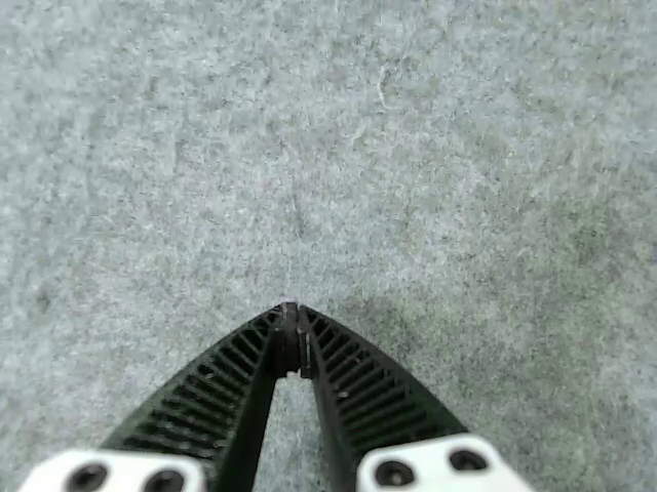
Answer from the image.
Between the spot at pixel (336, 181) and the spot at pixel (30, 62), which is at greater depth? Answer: Looks like the spot at pixel (30, 62).
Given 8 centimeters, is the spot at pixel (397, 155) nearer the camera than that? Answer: no
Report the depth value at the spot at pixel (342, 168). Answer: I'd estimate 16.9 centimeters.
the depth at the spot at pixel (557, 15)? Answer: The spot at pixel (557, 15) sits about 18.4 centimeters away.
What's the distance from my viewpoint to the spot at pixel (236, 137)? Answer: 17.7 centimeters, roughly.
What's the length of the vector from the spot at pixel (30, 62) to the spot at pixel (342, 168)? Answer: Straight line: 13.8 centimeters.
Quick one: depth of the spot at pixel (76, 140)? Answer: Around 18.0 centimeters.
